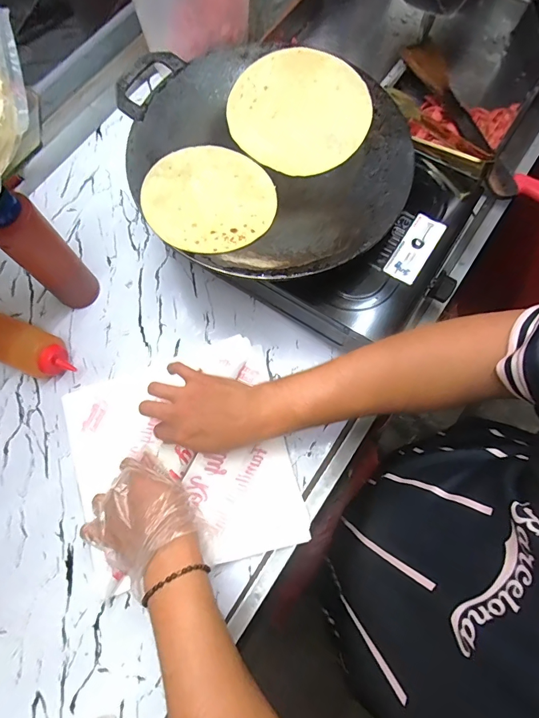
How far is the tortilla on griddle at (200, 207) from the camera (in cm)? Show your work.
Endpoints: (139, 200), (277, 200)
Actual size: about 16.1 cm
Size in the image = 277 - 139 = 138 px
Focal length: about 390 px
Depth = focal length * actual size / size in the image = 390 * 16.1 / 138 = 45.5 cm
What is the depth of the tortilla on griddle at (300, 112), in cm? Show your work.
Endpoints: (226, 111), (373, 111)
Actual size: about 18.8 cm
Size in the image = 373 - 226 = 147 px
Depth = focal length * actual size / size in the image = 390 * 18.8 / 147 = 49.9 cm
